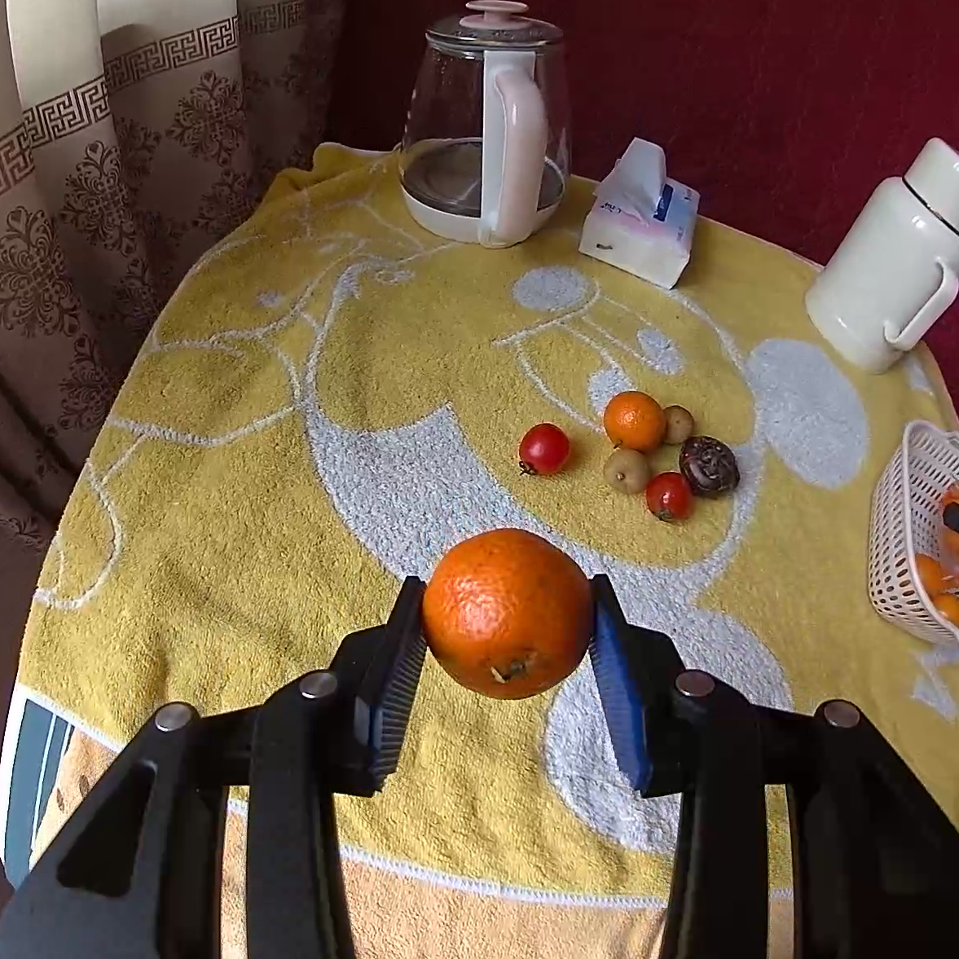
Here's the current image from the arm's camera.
To pick up the orange at column 508, row 605, how wide is it across? (in cm)
Answer: ~3.7 cm
How much distance lies between the orange at column 508, row 605 and the yellow terry towel at column 323, row 414, point to point? (in cm)
Answer: ~23.8 cm
Now determine: the white perforated plastic basket at column 929, row 458 or the orange at column 508, row 605, which is farther from the camera?
Answer: the white perforated plastic basket
